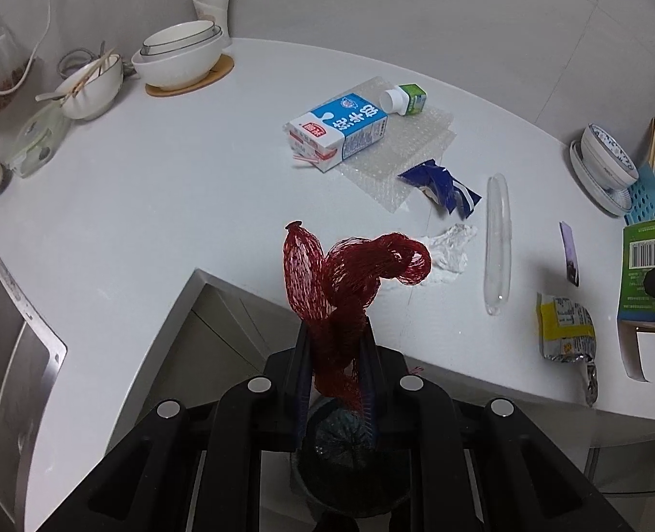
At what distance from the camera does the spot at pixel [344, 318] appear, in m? 0.106 metres
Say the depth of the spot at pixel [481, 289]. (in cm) 28.6 centimetres
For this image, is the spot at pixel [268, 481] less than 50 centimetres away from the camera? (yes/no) no
